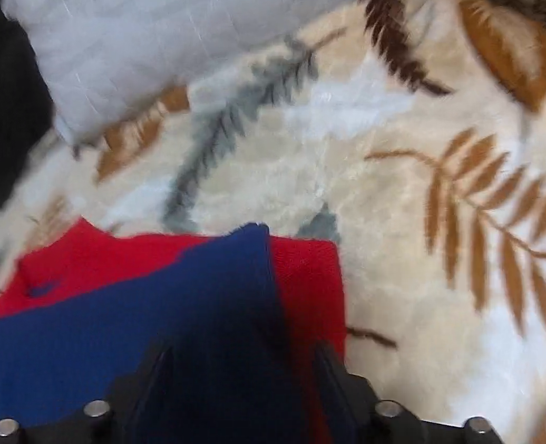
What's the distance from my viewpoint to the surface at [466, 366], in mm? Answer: 116 mm
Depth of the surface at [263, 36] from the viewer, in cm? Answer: 29.1 cm
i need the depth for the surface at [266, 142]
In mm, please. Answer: 231 mm
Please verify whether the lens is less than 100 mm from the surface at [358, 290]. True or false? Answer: False
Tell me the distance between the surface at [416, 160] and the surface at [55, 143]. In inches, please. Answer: 19.3 in
